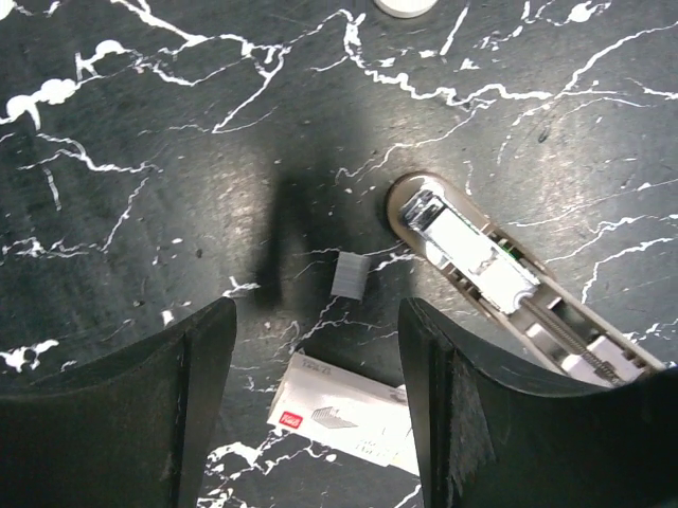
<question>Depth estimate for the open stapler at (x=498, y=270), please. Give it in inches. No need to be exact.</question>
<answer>6 in</answer>
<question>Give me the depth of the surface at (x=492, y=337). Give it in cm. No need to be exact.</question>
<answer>18 cm</answer>
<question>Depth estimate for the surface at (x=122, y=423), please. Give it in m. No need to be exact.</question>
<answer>0.07 m</answer>
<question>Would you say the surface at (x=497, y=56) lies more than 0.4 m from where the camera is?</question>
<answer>No</answer>
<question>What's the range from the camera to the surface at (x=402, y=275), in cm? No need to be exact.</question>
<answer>17 cm</answer>
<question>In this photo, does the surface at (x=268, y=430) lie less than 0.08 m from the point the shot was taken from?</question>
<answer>No</answer>
